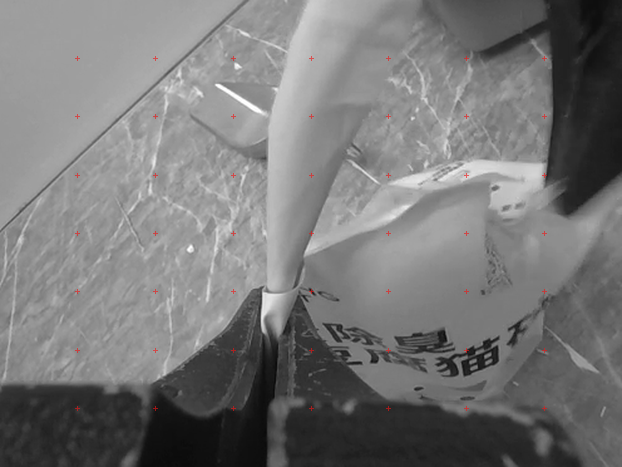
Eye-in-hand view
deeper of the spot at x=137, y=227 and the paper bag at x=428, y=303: spot at x=137, y=227
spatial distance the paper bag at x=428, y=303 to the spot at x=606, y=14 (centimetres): 10.7
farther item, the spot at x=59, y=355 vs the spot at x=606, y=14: spot at x=59, y=355
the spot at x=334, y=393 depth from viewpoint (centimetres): 7.5
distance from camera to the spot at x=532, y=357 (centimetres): 33.4
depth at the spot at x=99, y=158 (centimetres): 65.4
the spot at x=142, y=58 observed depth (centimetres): 67.3
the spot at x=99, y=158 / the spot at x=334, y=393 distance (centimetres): 65.9
